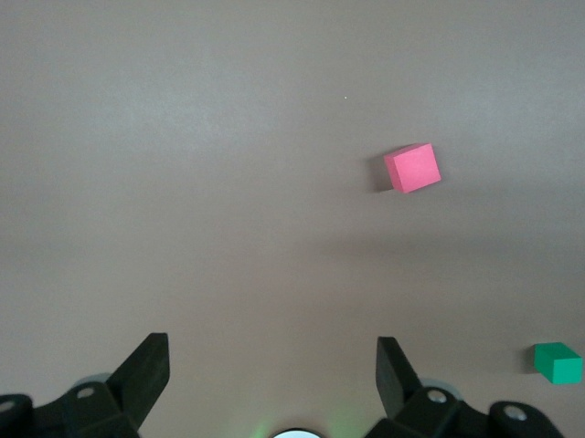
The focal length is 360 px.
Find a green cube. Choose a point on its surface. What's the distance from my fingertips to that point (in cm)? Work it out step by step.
Where the fingertips would meet: at (273, 356), depth ≈ 16.4 cm
Green cube: at (558, 362), depth ≈ 61.5 cm
Ahead = object depth − fingertip depth = 61.5 − 16.4 = 45.1 cm
Right of the fingertips ≈ 47.0 cm
Down from the fingertips ≈ 18.3 cm
Straight-line distance = √(ahead² + right² + down²) = √(45.1² + 47.0² + 18.3²) = 67.7 cm
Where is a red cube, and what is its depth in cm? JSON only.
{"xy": [413, 167], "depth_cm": 53.5}
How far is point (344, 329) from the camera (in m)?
0.660
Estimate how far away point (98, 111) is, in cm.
58.3
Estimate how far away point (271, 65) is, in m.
0.564
